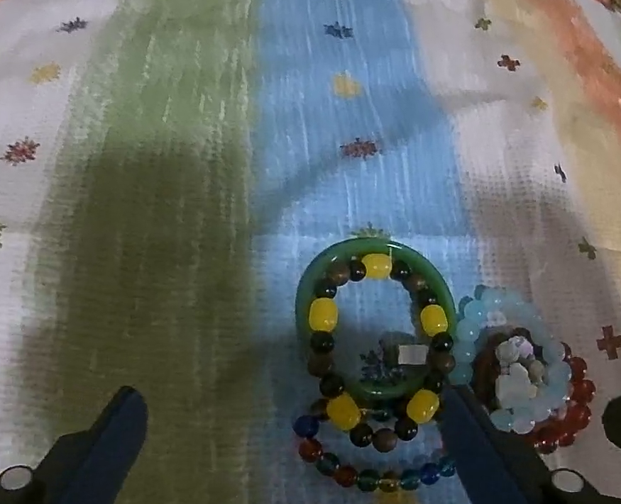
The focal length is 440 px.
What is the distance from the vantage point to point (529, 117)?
272mm

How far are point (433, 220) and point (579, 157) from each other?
15.3 cm

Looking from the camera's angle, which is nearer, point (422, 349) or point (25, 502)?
point (25, 502)

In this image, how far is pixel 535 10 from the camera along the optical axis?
385mm

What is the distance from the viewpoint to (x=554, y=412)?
0.599 feet

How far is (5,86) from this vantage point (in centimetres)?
21.2

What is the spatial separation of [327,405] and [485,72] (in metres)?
0.268

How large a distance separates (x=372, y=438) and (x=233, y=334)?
0.072 metres

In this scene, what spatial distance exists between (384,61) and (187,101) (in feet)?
0.445

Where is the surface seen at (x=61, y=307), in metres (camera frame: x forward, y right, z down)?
(0.164, -0.107, 0.023)

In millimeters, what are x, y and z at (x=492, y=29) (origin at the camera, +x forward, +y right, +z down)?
(329, 162, -200)

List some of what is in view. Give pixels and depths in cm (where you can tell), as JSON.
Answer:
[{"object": "striped cloth", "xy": [173, 110], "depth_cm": 22.4}, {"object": "yellow-beaded strand", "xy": [379, 344]}]

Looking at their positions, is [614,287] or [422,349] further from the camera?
[614,287]

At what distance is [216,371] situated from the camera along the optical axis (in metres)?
0.169

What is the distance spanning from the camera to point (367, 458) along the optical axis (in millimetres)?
165

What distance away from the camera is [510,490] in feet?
0.226

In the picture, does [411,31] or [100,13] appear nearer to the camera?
[100,13]

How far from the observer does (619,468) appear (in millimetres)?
173
